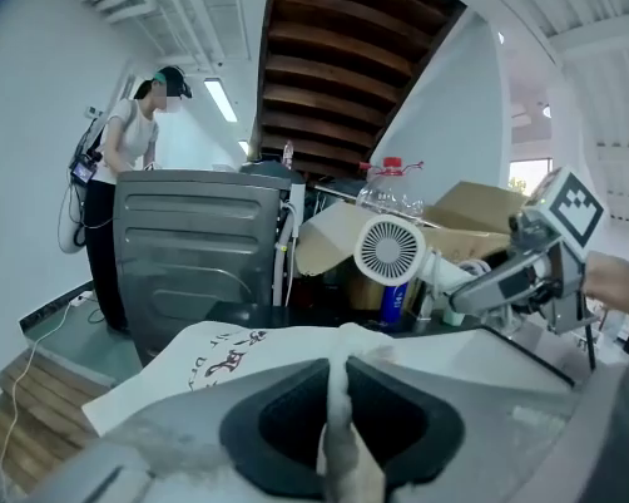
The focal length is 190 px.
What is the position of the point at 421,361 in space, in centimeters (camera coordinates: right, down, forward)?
(19.0, 19.8, 27.6)

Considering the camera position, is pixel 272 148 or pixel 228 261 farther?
pixel 272 148

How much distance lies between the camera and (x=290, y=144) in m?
1.307

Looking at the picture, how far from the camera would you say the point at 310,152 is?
193.9 cm

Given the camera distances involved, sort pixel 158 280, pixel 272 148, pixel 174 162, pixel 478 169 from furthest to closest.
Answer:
1. pixel 174 162
2. pixel 272 148
3. pixel 478 169
4. pixel 158 280

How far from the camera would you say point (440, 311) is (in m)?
0.445

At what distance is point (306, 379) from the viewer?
0.080 meters

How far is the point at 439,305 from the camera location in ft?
1.440

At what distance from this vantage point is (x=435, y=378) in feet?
0.209

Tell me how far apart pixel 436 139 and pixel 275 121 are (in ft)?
4.725

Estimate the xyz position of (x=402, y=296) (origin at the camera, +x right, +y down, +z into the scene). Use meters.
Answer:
(0.201, 0.103, 0.396)

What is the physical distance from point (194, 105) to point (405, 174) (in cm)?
335.0

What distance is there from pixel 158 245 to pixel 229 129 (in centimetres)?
412.5

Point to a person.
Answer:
(125, 161)

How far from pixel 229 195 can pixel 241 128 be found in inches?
160.86

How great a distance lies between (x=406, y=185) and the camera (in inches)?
22.16

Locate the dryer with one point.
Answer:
[390, 250]

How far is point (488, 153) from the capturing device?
70.8 centimetres

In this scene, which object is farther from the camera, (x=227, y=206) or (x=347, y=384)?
(x=227, y=206)
